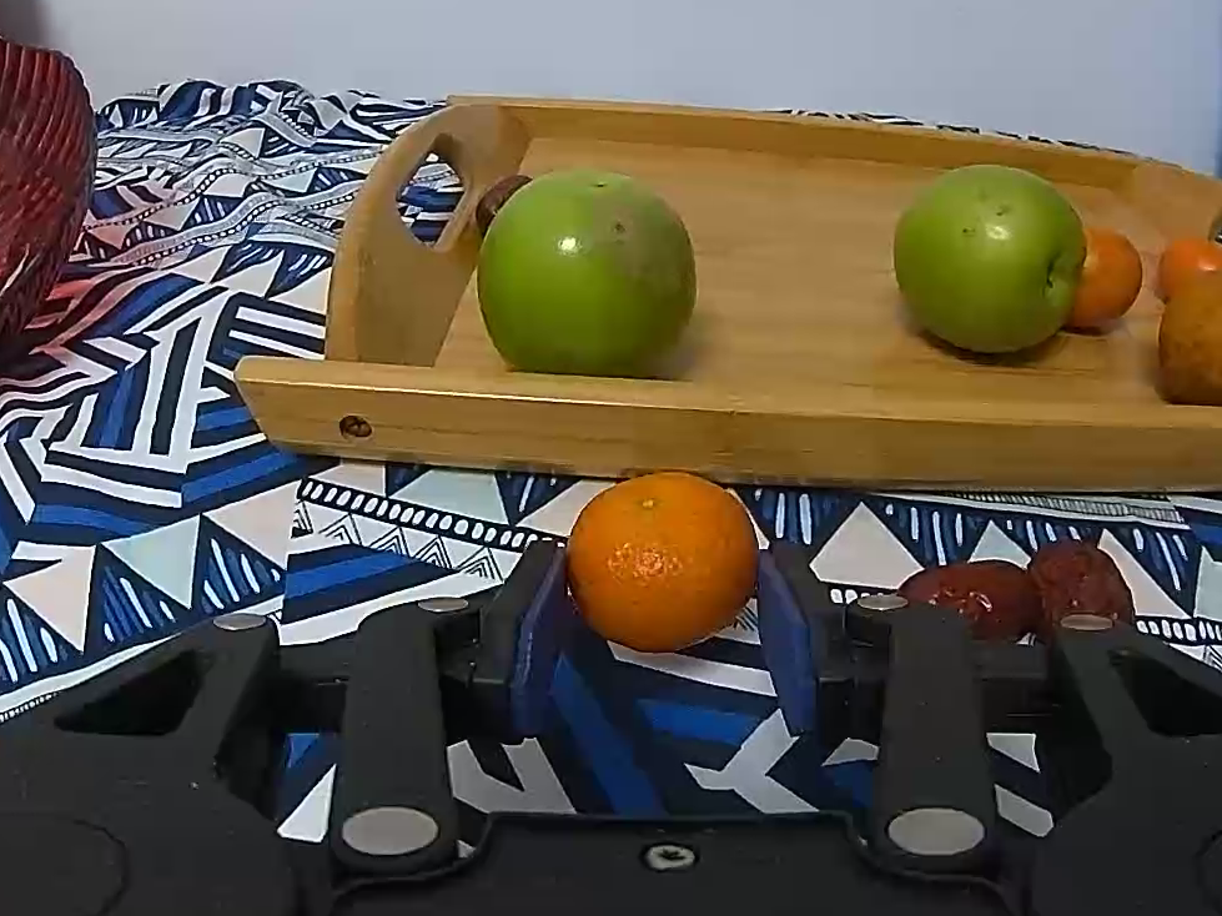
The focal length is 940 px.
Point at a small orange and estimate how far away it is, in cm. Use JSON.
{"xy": [662, 549], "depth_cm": 14.9}
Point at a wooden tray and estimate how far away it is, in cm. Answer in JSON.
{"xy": [767, 189], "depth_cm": 39.0}
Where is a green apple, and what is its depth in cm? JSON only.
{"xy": [987, 245], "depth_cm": 25.0}
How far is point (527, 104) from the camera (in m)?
0.425
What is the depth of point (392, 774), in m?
0.068
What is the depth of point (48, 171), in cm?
29.7
